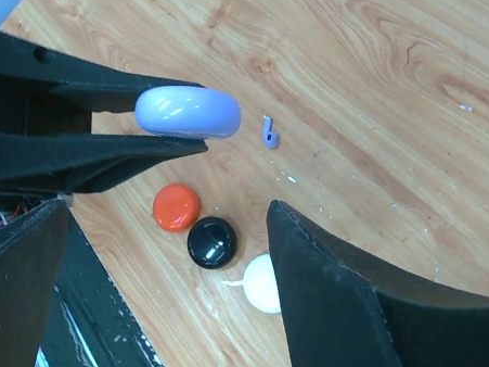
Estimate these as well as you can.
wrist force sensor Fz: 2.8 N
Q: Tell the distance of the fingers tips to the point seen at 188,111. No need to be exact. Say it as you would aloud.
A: two inches
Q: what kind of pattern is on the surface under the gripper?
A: light brown wood grain
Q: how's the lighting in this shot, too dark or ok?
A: Lighting is fine, the surface is bright and evenly lit enough to see the objects clearly.
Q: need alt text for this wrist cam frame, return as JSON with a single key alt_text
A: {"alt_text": "Black gripper holding a shiny blue-purple rounded object above a wooden surface, with red, black and white round items below"}
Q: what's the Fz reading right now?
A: 2.8 N
